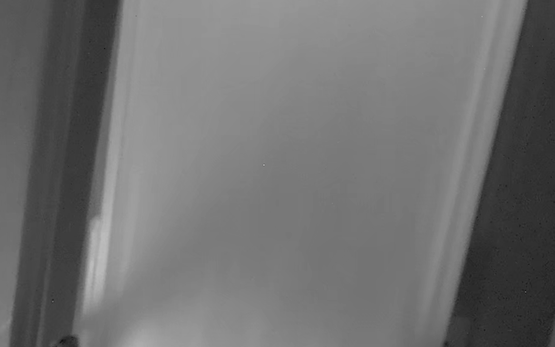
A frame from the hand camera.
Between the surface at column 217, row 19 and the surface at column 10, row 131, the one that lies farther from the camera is the surface at column 10, row 131.
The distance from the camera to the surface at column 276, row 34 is 0.083m.
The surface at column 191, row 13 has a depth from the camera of 0.082m.
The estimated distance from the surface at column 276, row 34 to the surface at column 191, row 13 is 0.019m.
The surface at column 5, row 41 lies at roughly 0.103m from the camera.
